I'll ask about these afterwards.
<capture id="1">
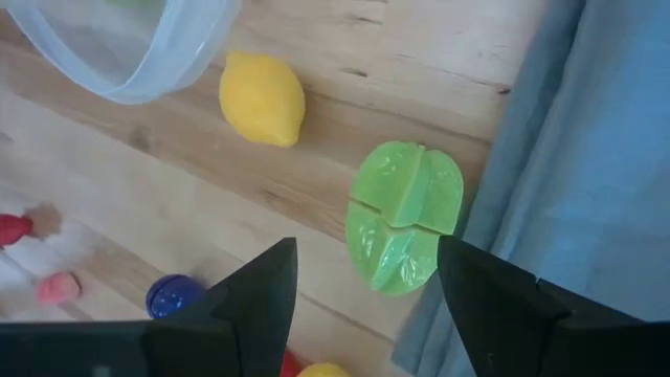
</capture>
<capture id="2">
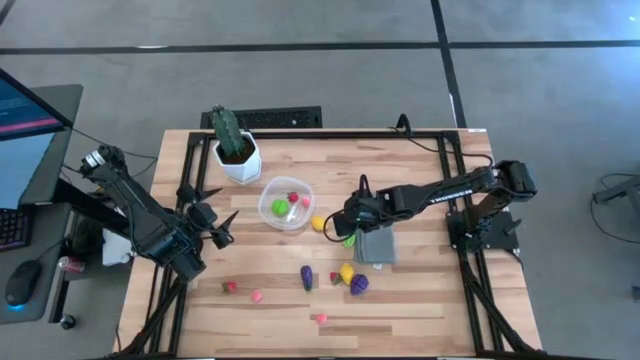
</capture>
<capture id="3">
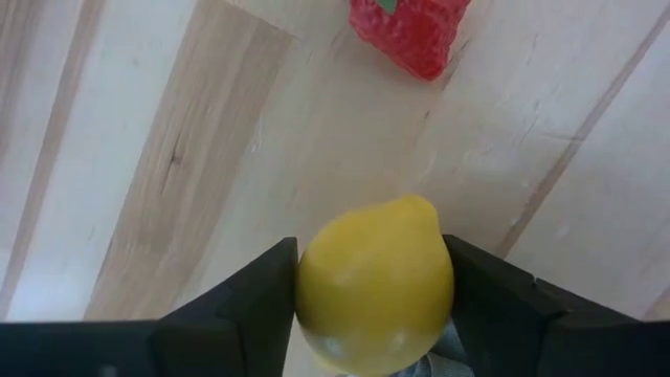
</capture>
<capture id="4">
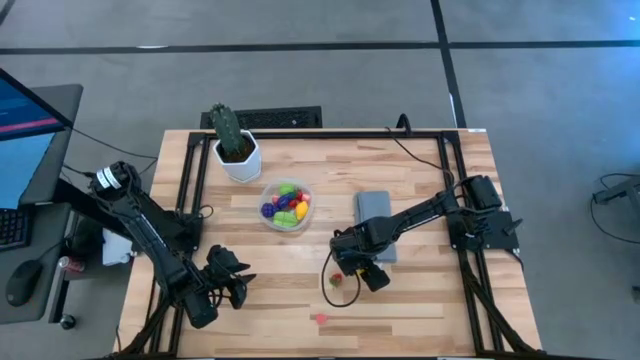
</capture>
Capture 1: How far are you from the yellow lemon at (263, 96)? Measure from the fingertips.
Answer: 0.098 m
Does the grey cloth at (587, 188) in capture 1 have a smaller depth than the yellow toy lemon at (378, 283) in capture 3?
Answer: No
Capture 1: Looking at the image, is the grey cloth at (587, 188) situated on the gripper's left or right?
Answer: Right
